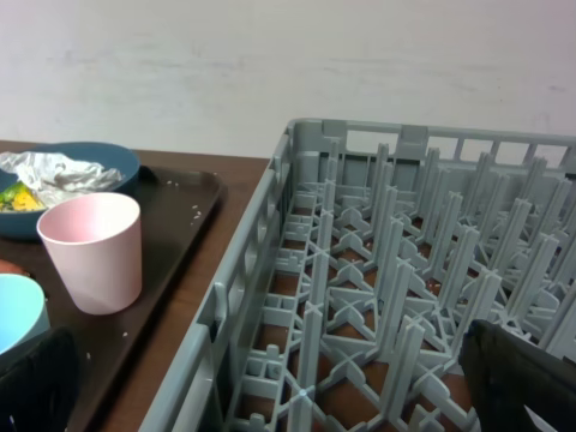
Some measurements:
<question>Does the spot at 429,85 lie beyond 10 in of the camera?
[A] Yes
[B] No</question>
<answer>A</answer>
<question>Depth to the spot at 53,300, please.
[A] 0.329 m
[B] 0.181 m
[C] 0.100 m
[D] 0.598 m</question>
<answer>A</answer>
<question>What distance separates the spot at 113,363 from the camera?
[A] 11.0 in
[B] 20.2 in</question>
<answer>A</answer>
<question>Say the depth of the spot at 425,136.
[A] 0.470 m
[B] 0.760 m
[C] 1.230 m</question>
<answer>A</answer>
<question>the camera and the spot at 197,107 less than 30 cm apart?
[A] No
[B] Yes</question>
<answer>A</answer>
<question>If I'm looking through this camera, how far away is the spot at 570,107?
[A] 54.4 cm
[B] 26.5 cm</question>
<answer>A</answer>
